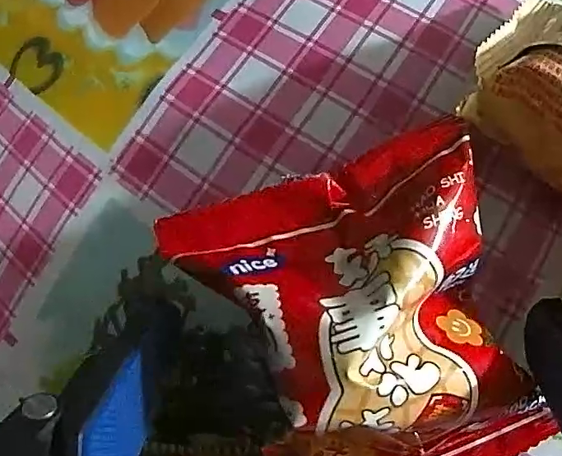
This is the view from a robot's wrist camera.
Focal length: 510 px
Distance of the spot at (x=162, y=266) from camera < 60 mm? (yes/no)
no
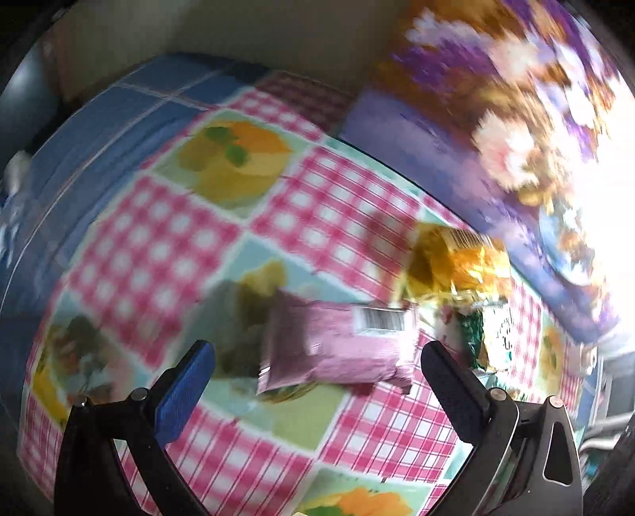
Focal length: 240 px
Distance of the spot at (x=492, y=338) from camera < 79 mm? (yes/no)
no
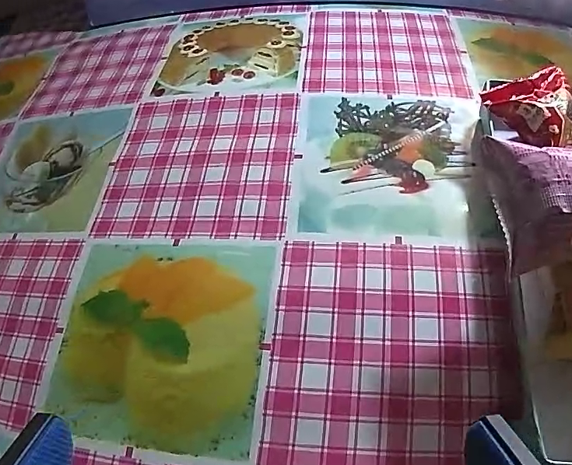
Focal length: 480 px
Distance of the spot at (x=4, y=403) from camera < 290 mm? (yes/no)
yes
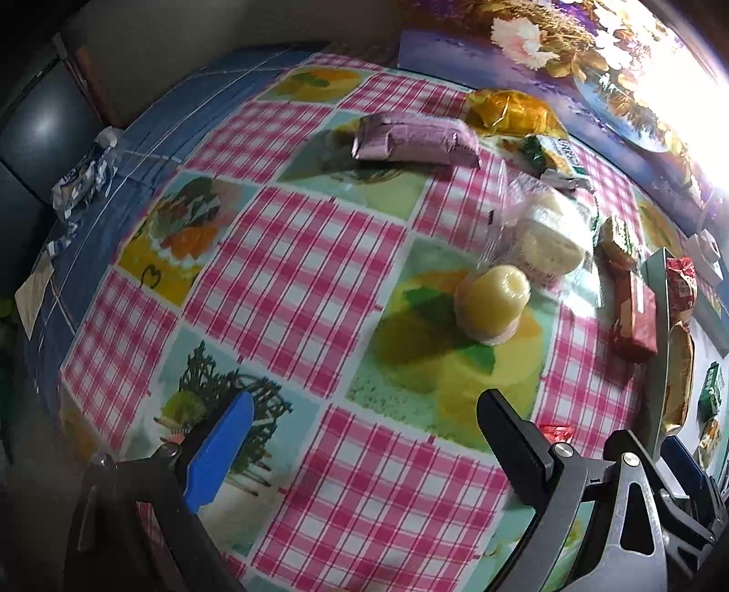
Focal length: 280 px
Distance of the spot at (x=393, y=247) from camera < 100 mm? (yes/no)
no
